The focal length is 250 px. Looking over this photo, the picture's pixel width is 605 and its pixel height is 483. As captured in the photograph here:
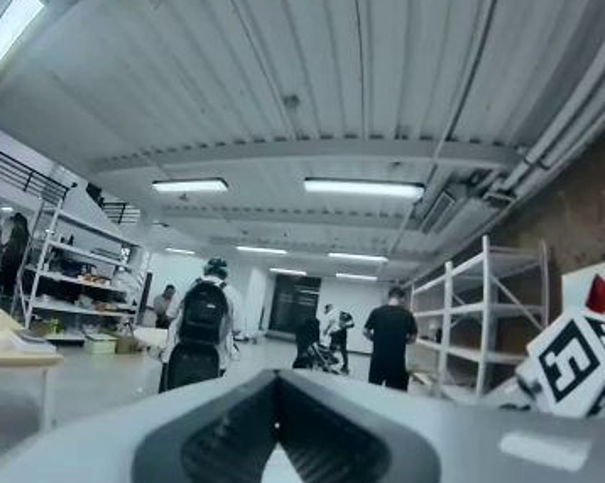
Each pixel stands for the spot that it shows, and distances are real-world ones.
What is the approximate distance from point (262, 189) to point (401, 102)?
88.44 inches

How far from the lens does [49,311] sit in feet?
7.78

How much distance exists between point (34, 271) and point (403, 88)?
4.44 metres

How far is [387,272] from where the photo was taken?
15.882 feet

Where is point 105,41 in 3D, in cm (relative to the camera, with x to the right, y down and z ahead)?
(-140.1, -153.0, 125.0)

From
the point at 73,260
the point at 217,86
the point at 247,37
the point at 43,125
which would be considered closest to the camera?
the point at 247,37

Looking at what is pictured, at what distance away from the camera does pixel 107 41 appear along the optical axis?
125.5 cm

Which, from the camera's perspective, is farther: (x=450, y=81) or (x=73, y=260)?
(x=73, y=260)

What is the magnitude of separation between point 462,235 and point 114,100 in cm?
490.1

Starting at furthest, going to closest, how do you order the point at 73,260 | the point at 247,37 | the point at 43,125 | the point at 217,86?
the point at 73,260, the point at 43,125, the point at 217,86, the point at 247,37

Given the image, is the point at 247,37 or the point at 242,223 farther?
the point at 242,223

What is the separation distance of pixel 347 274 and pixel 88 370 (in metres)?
4.35

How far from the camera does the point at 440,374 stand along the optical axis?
8.225ft

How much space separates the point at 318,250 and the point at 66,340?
14.238 feet

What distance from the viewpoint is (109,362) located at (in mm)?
2519

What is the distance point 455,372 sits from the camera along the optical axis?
3.35m

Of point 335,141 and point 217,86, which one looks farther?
point 335,141

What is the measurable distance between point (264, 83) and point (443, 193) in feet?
6.95

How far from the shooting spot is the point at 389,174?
9.307 feet

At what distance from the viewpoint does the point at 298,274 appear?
16.963ft

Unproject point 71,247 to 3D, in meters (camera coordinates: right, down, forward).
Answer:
(-3.119, 0.071, 2.616)

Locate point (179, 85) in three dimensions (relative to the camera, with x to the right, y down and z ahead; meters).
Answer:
(-0.988, -1.332, 1.775)

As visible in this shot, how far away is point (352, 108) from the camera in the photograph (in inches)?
77.42
